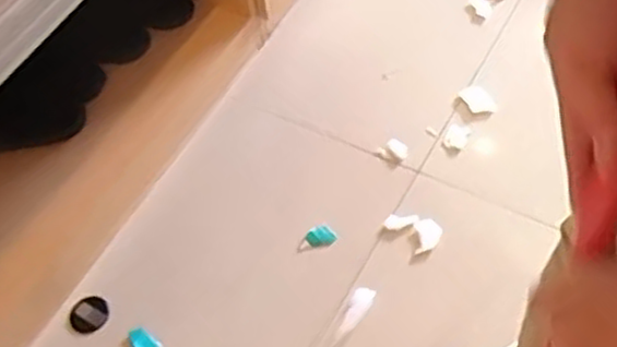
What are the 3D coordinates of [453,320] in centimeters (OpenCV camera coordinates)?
(20.5, 20.8, 110.8)

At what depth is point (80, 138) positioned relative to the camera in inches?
49.11

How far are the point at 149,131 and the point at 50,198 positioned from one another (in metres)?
0.184

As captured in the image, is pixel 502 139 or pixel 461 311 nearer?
pixel 461 311

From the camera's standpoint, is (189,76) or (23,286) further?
(189,76)

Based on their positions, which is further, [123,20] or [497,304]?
[123,20]

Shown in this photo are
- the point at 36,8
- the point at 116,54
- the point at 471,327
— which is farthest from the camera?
the point at 116,54

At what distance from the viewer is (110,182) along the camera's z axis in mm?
1244

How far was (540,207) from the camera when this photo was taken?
123.8cm

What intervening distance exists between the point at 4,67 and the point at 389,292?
59.2 centimetres

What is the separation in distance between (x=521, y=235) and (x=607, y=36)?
87.1cm

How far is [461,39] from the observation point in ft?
4.689

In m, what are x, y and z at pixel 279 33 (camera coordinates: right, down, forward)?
(-0.053, -0.255, 1.436)

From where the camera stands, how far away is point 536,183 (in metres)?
1.248

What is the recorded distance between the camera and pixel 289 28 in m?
1.449

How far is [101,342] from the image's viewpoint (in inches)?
45.96

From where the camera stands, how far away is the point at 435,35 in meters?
1.446

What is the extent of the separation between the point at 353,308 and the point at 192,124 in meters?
0.431

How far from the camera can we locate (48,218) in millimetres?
1198

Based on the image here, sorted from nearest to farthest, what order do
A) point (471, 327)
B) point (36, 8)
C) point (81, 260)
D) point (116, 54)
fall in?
point (36, 8), point (471, 327), point (81, 260), point (116, 54)

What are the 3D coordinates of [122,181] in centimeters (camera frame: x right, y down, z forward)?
(-29.1, 1.3, 125.4)

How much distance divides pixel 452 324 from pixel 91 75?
2.339 ft

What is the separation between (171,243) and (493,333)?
51.7 cm
